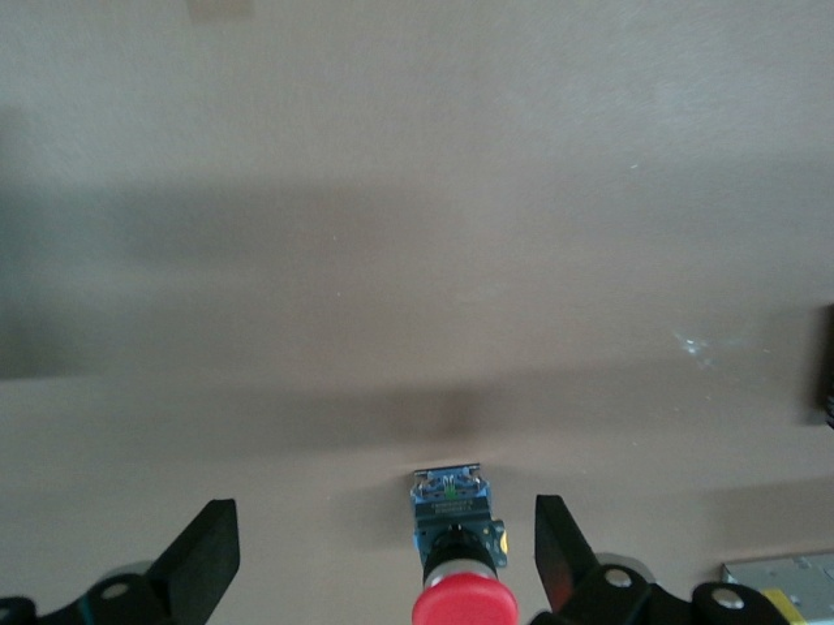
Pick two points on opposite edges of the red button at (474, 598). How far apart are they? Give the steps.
Real span ≈ 3.5 cm
Opposite edges: (418, 598), (515, 598)
Apparent span = 515 − 418 = 97 px
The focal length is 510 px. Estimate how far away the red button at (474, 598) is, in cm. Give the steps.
Depth = focal length × real span ÷ apparent span = 510 × 3.5 ÷ 97 = 18.4 cm
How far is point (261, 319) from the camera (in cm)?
21.9
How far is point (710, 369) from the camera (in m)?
0.236
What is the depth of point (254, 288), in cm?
21.4
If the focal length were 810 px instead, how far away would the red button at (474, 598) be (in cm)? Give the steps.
Depth = focal length × real span ÷ apparent span = 810 × 3.5 ÷ 97 = 29.2 cm
